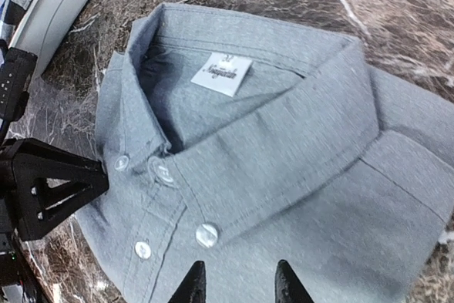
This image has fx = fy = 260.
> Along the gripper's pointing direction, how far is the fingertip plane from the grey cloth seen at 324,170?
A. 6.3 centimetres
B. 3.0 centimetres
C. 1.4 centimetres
B
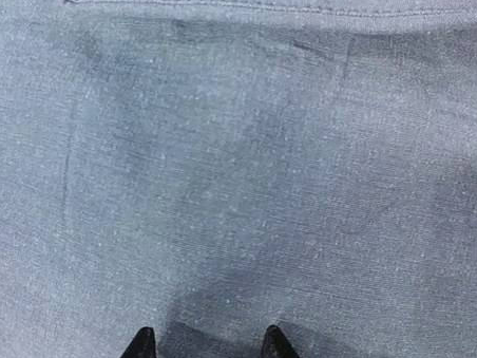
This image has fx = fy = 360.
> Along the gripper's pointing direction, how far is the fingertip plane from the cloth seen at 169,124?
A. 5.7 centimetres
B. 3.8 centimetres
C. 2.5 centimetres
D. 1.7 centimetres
B
